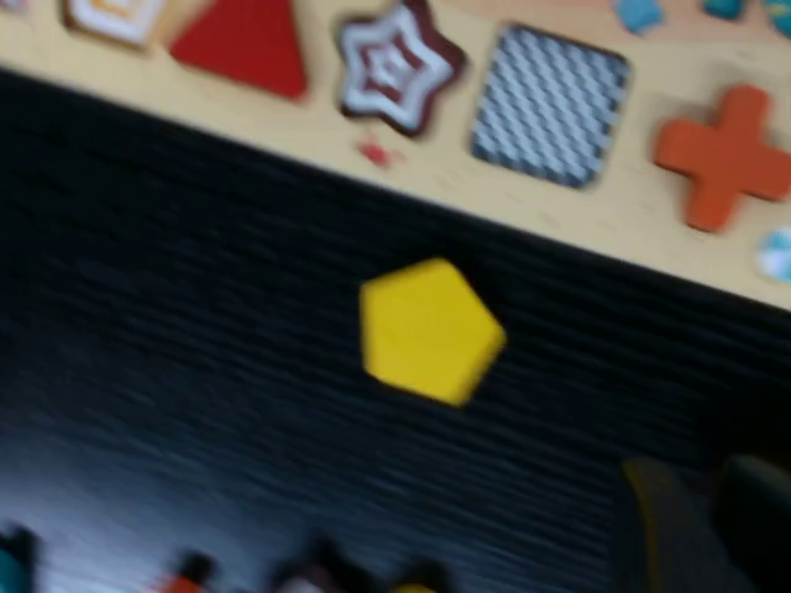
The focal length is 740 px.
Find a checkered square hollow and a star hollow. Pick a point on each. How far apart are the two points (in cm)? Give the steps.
Checkered square hollow: pixel (553, 104), depth ≈ 18.8 cm
Star hollow: pixel (398, 64), depth ≈ 18.9 cm
Offset across the image ≈ 4.0 cm
Depth offset = 18.9 − 18.8 = 0.1 cm
Total distance = √(offset across the image² + depth offset²) = √(4.0² + 0.1²) = 4.0 cm
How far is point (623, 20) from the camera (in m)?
0.18
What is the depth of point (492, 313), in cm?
19.8
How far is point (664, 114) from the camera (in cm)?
18.7
